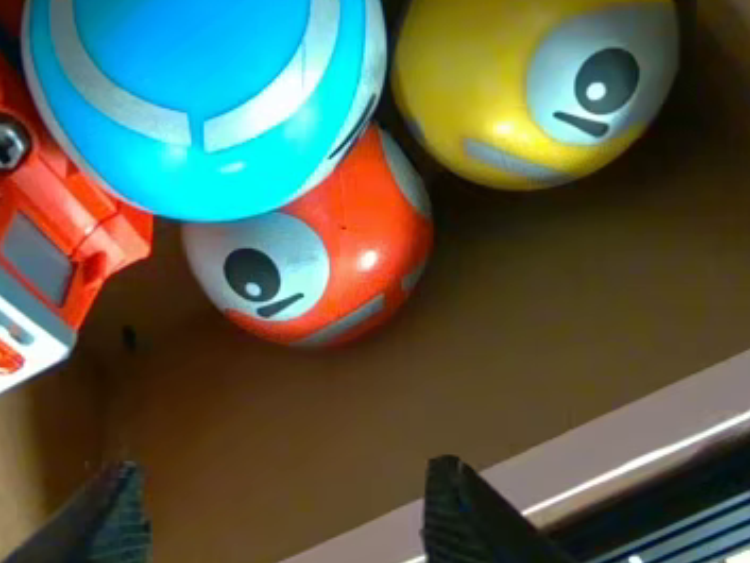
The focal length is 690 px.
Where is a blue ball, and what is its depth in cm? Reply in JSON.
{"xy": [207, 43], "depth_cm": 9.4}
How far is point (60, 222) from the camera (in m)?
0.13
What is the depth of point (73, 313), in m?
0.12
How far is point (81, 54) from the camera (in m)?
0.10
